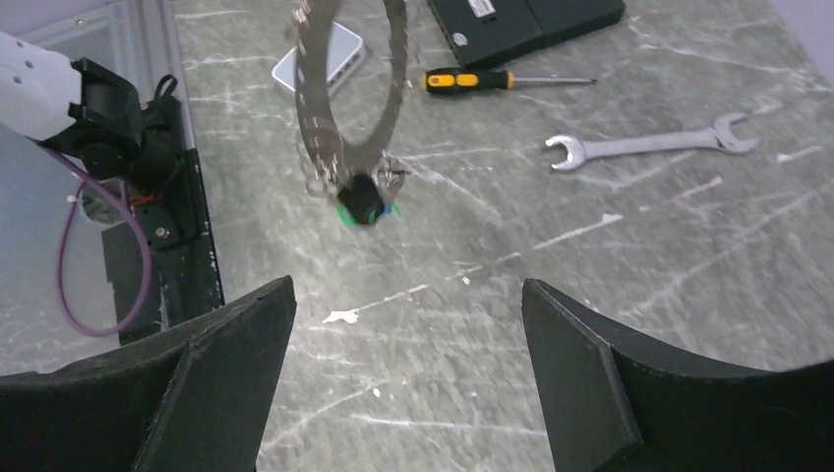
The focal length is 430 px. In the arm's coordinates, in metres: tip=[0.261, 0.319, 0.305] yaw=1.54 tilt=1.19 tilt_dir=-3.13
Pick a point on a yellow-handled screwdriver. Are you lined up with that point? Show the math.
Yellow-handled screwdriver: at (446, 81)
Going straight down, the gripper lands at: (450, 343)
Error right in the picture ~ 0.002 m
Error up in the picture ~ 0.285 m
Picture right, in the arm's axes = (cos(yaw), sin(yaw)) = (cos(1.54), sin(1.54)) = (0.031, 1.000)
Picture up, in the arm's axes = (-sin(yaw), cos(yaw)) = (-1.000, 0.031)
Move = error right * picture right + error up * picture up = 0.002 * (0.031, 1.000) + 0.285 * (-1.000, 0.031) = (-0.285, 0.011) m
New position = tip + move = (0.261, 0.319) + (-0.285, 0.011) = (-0.024, 0.330) m
Length of the move = sqrt((-0.285)**2 + 0.011**2) = 0.285 m
Lined up (within 0.02 m)? 0.285 >= 0.02, so no
